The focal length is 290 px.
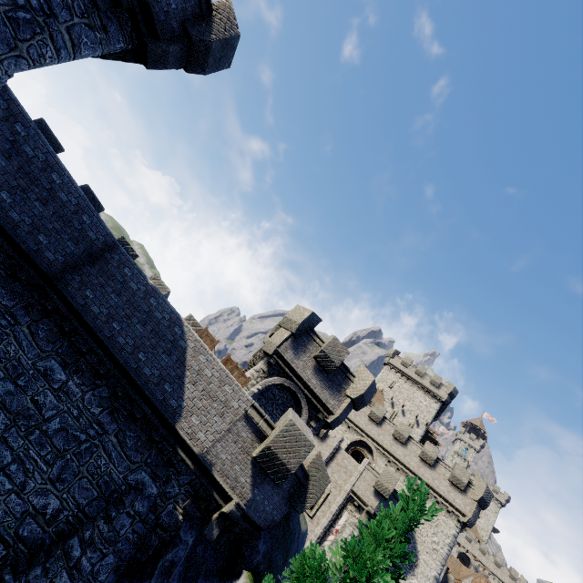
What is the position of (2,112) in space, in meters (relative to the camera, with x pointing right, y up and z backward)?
(-8.63, 5.34, -8.70)

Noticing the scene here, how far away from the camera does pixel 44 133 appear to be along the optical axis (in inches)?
493

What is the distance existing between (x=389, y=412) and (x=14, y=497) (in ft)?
147

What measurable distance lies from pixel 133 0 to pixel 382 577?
15169mm

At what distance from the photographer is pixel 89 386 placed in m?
10.2

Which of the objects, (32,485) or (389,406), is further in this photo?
(389,406)

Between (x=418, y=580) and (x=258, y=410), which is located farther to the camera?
(x=418, y=580)

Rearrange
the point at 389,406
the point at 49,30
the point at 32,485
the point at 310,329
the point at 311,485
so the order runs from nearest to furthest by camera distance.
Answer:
the point at 49,30, the point at 32,485, the point at 311,485, the point at 310,329, the point at 389,406

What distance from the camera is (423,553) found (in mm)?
25000

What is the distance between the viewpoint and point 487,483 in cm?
7594

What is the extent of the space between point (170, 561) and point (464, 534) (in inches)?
3384

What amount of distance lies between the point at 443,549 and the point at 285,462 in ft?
84.4

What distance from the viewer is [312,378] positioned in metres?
16.5

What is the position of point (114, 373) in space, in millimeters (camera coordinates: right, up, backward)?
(-6197, -2852, -10195)

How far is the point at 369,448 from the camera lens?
102ft

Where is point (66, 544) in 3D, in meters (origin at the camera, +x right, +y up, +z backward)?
(-6.45, -7.26, -8.38)

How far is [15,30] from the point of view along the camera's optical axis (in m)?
7.00

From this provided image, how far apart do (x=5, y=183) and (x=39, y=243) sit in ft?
6.52

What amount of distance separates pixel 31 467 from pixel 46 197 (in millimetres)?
8699

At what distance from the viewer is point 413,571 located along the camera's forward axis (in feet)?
79.8

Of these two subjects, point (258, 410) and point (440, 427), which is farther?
point (440, 427)

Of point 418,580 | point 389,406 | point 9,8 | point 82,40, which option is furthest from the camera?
point 389,406

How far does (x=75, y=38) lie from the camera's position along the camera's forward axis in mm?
7777
